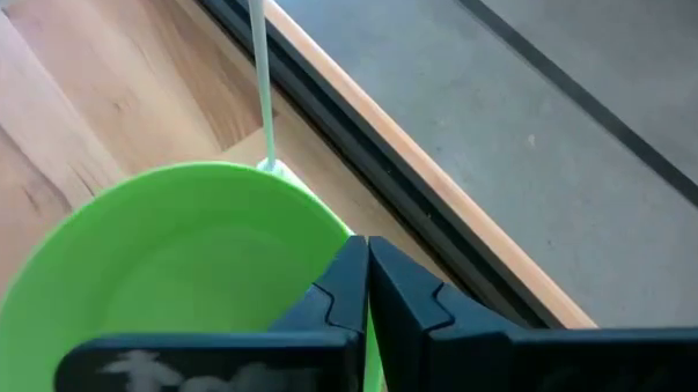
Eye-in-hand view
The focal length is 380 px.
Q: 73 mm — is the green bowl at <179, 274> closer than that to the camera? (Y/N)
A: N.
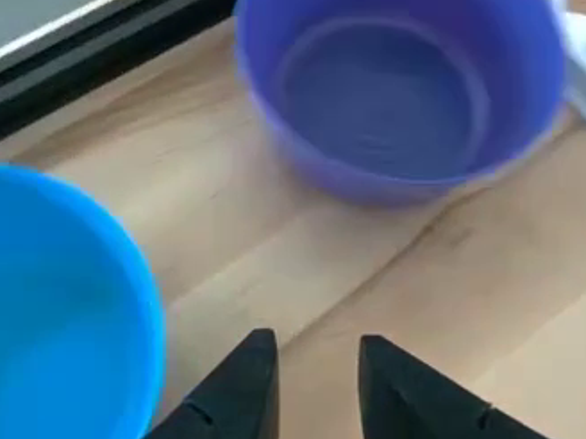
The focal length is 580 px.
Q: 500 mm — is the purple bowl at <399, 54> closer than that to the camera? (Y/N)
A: Y.
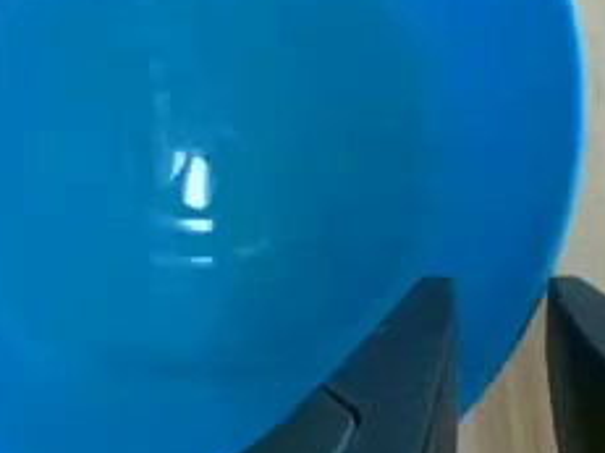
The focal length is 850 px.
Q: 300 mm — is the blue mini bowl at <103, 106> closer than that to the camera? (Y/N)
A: Y.
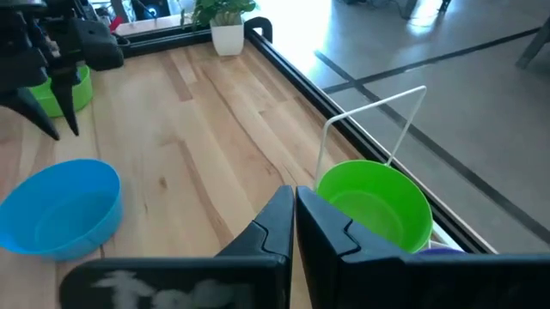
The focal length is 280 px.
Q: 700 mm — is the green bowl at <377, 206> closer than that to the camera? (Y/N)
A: Y.
